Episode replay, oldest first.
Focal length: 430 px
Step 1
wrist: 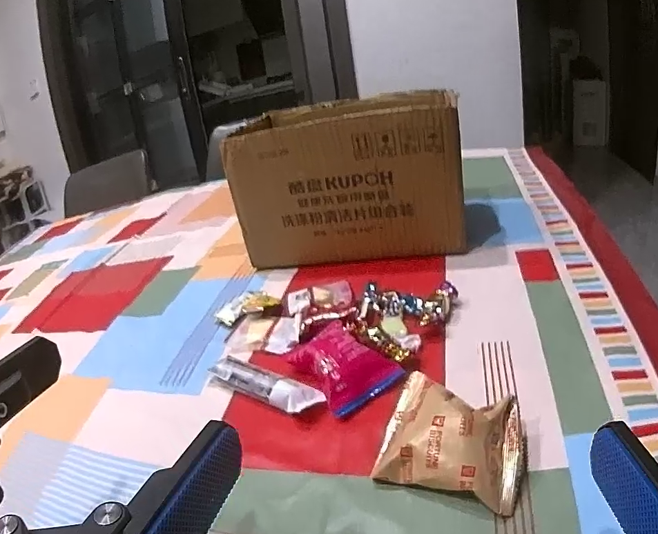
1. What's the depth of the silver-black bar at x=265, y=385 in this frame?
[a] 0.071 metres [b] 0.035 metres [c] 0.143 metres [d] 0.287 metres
d
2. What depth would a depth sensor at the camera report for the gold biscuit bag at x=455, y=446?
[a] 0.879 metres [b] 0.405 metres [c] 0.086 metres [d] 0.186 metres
d
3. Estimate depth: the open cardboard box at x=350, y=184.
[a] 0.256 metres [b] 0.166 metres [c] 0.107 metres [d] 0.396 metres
d
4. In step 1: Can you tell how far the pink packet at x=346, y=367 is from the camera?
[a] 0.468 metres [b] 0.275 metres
b
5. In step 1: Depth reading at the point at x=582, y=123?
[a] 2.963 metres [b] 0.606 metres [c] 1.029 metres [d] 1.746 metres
a
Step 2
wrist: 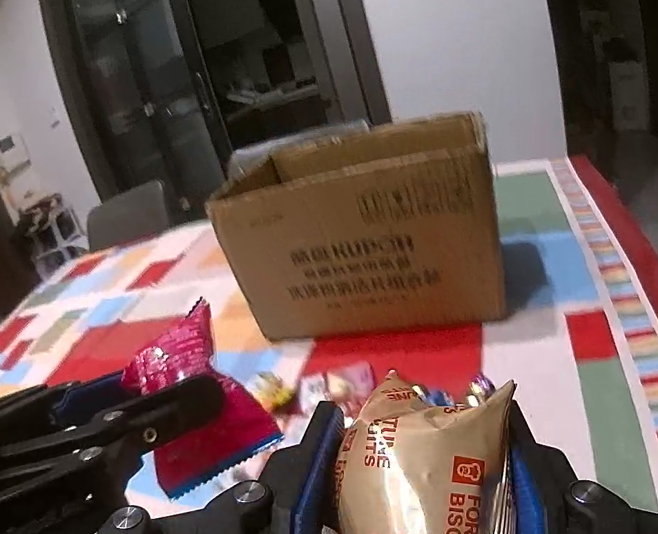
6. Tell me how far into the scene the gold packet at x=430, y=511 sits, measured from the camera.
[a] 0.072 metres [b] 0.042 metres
a
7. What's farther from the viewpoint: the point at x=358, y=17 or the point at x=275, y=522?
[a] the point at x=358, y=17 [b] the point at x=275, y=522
a
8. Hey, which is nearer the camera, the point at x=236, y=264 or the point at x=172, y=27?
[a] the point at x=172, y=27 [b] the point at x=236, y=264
b
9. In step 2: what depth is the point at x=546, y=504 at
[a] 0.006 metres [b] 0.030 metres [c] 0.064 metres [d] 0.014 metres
c
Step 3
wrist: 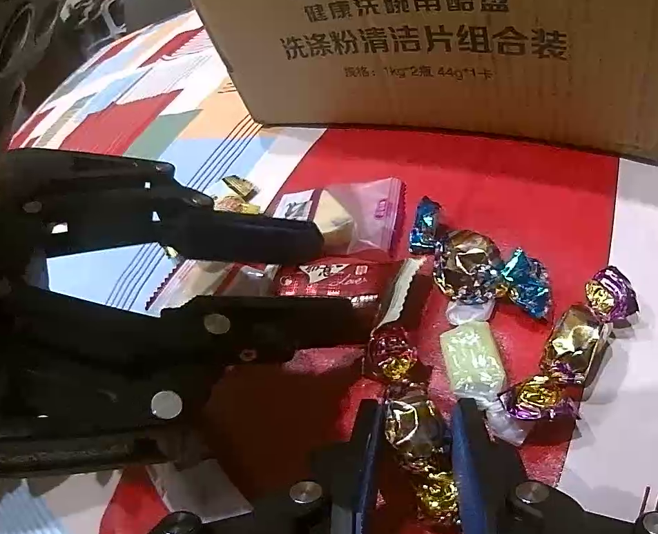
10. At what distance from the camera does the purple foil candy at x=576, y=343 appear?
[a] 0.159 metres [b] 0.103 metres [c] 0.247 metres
b
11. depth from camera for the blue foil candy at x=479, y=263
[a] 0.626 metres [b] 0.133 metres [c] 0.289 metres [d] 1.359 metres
b
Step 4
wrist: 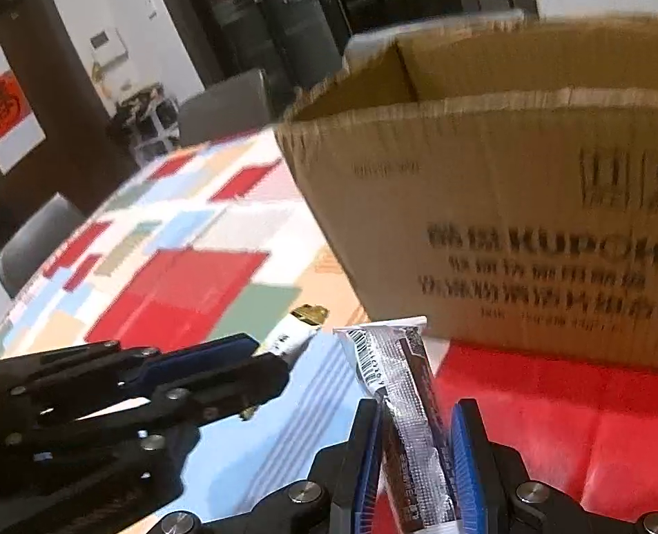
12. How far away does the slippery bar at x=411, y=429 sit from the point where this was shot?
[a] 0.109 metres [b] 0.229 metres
a
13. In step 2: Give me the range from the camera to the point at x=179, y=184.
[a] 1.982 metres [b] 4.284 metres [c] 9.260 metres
a
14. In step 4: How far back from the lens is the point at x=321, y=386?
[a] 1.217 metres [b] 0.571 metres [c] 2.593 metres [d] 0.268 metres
d
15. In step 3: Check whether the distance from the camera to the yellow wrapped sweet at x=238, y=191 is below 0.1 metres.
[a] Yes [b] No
b
